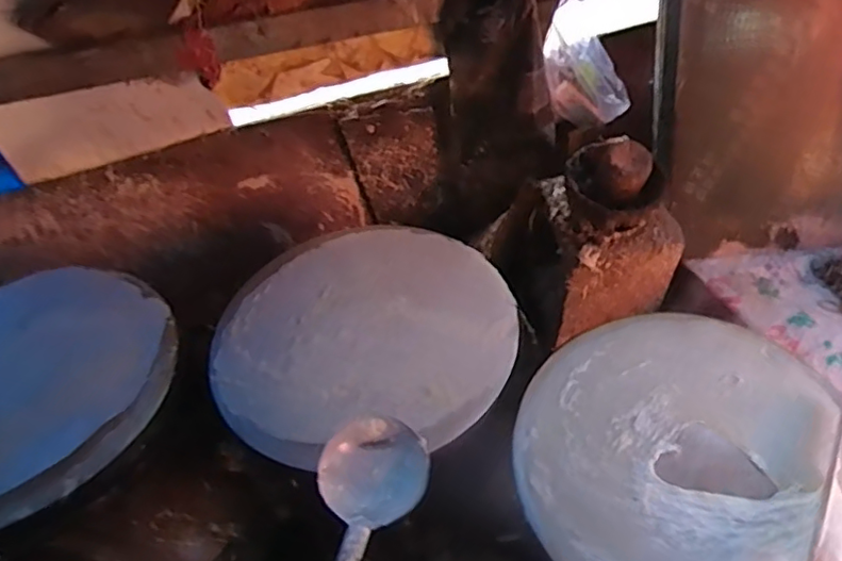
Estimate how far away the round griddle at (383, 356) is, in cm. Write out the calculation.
Endpoints: (209, 350), (519, 348)
True size ≈ 39.0 cm
Size in pixels = √((519 − 209)² + (350 − 348)²) = 310 px
Focal length ≈ 620 px
Distance = focal length × true size ÷ size in pixels = 620 × 39.0 ÷ 310 = 78.0 cm
